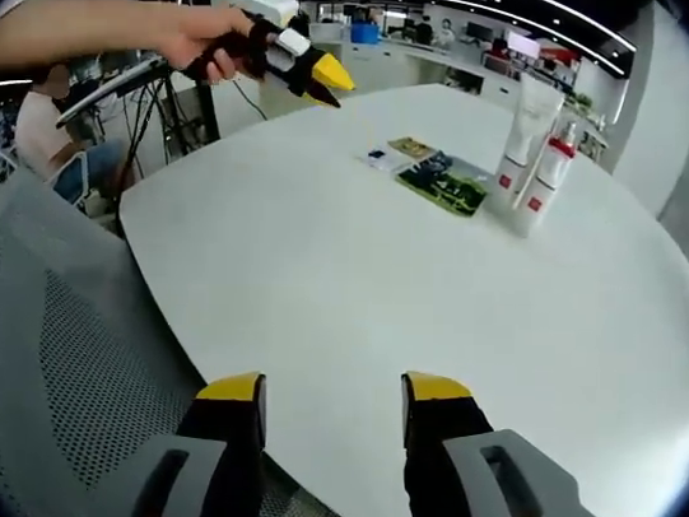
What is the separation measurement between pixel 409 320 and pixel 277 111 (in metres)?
2.823

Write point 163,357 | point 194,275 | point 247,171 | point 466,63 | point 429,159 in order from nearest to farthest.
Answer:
point 163,357 → point 194,275 → point 247,171 → point 429,159 → point 466,63

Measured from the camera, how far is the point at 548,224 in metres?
0.317

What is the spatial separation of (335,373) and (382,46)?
302.2 centimetres

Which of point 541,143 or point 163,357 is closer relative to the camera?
point 163,357

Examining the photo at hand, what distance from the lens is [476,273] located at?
9.84 inches

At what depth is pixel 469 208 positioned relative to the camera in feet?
1.042

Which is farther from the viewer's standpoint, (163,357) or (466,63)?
(466,63)

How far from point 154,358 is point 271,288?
121 mm

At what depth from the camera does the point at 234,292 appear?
0.222m

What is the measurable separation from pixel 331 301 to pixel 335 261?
4.3 centimetres

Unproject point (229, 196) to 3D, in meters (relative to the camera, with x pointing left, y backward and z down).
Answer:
(0.144, -0.311, -0.078)

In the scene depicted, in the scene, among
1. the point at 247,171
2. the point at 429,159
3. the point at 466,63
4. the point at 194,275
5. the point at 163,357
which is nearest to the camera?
the point at 163,357

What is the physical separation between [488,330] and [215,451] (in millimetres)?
224

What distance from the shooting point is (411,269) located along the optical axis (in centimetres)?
24.9

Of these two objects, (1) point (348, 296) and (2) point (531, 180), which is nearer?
(1) point (348, 296)

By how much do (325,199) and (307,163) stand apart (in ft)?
0.298

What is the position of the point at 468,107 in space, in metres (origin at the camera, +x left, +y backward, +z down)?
(-0.388, -0.679, -0.467)

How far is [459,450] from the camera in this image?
53 millimetres

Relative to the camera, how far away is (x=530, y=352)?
0.192 m

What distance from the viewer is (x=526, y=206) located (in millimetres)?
269

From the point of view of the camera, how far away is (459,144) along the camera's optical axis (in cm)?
45.7

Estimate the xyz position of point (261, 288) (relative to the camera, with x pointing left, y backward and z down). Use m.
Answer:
(0.072, -0.226, 0.026)
